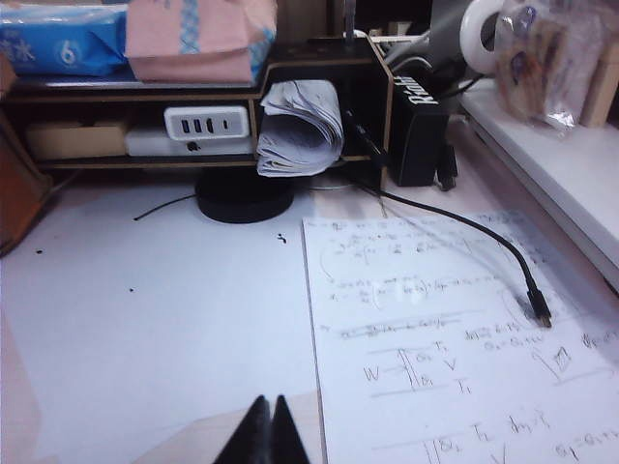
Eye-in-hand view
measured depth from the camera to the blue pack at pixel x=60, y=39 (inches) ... 15.4
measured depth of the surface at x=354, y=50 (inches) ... 20.1
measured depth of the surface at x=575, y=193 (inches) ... 13.8
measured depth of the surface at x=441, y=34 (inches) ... 23.3
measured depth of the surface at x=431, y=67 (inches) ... 24.2
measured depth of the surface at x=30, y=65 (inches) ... 15.8
